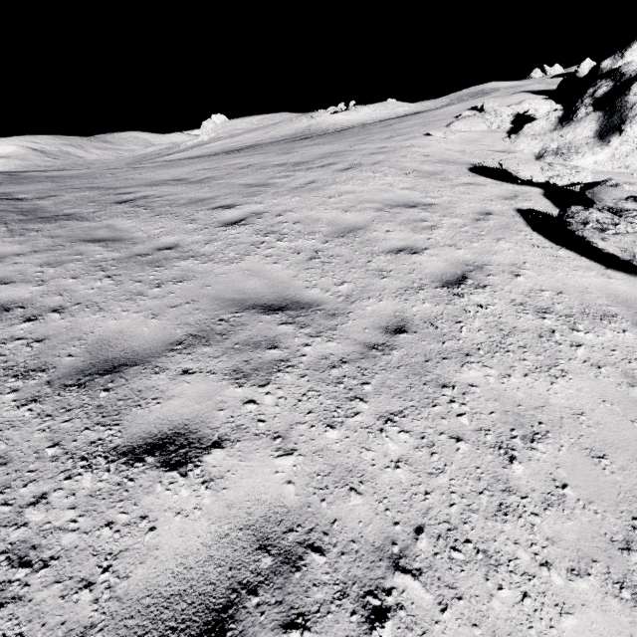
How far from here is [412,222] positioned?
5.75m

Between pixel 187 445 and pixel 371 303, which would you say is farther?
pixel 371 303

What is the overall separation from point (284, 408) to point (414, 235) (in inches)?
160

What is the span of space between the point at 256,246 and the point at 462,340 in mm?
3489

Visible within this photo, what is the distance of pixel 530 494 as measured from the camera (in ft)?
6.48

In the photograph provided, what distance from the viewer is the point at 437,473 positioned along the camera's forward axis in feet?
6.73

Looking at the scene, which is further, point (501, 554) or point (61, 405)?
point (61, 405)

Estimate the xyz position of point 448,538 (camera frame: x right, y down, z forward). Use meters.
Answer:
(0.71, 1.21, 1.75)

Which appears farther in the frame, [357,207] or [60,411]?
[357,207]

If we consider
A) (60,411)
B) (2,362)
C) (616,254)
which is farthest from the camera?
(616,254)

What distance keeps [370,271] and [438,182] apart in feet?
15.5

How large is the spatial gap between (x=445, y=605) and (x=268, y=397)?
1606 mm

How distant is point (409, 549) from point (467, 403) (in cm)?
122

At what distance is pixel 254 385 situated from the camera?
2.64 m

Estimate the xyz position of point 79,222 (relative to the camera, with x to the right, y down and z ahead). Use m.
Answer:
(-5.09, -2.04, 6.77)

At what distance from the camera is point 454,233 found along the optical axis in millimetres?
5379

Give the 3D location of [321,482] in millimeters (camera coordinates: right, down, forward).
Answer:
(22, 1018, 1979)

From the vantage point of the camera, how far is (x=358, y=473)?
2.03 meters

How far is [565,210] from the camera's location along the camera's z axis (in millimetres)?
5160

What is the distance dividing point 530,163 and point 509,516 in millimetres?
8051

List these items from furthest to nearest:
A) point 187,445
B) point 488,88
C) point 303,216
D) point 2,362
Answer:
point 488,88
point 303,216
point 2,362
point 187,445

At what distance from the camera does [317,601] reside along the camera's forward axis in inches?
59.5

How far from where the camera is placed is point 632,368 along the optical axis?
2990 mm
